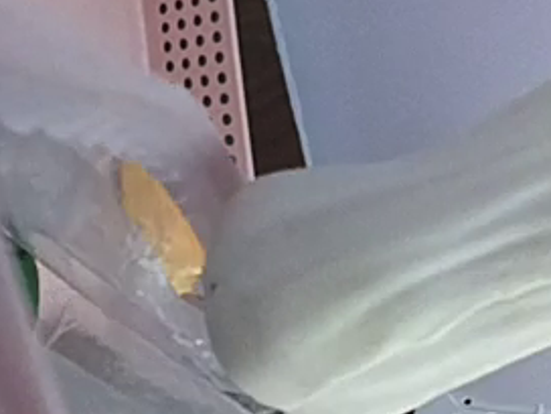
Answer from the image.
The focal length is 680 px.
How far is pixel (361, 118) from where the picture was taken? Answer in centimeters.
71.7 cm
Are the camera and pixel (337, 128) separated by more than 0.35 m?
yes
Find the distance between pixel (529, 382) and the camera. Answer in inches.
30.1 in
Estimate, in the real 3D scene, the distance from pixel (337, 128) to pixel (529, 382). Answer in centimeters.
38.2 cm
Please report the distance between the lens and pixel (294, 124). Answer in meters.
0.692 m
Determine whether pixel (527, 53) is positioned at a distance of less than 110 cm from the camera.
yes
